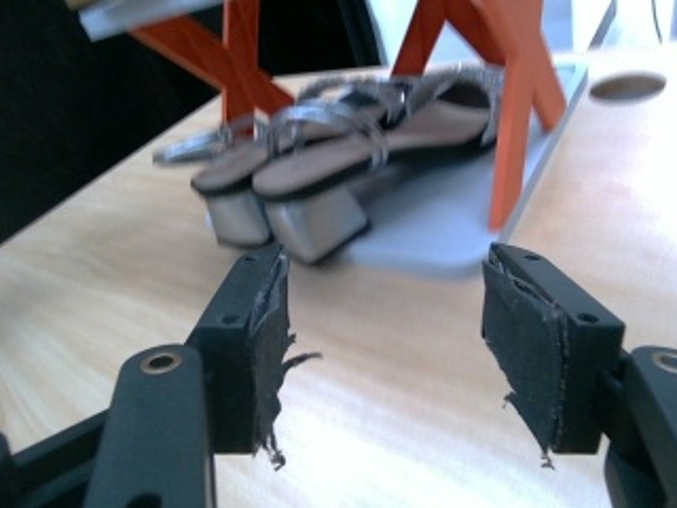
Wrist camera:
The distance between the lens and the point at x=250, y=445 is 8.0 cm.
The distance between the lens and the point at x=66, y=39 is 113.6 cm.
The distance from the camera to the point at x=532, y=379 is 7.9 cm.
Between the point at x=96, y=56 and the point at x=221, y=45, the greater distance from the camera belongs to the point at x=96, y=56.
When the point at x=106, y=322 and the point at x=623, y=390 are compared by camera distance, the farther is the point at x=106, y=322.
